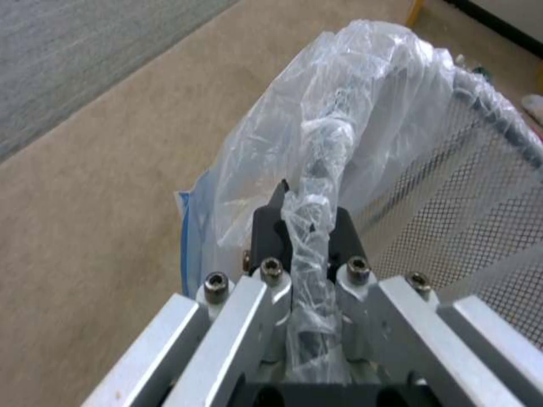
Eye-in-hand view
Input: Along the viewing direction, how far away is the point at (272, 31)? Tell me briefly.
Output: Its depth is about 0.895m.
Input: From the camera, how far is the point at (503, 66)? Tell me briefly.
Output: That's 1.269m.
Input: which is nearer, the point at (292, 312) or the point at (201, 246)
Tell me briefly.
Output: The point at (292, 312) is the nearer one.
